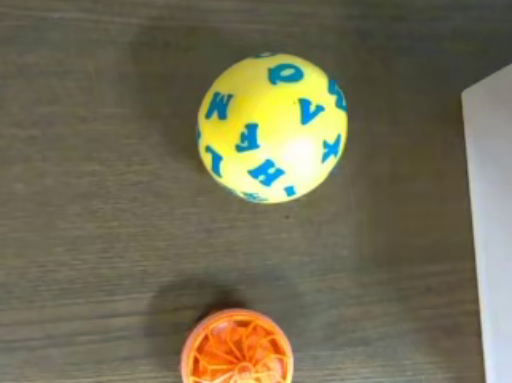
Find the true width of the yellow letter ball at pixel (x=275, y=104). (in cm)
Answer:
6 centimetres
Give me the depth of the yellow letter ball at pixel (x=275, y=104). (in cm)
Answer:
20 centimetres
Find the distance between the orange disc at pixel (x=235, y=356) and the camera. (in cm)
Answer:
23 centimetres
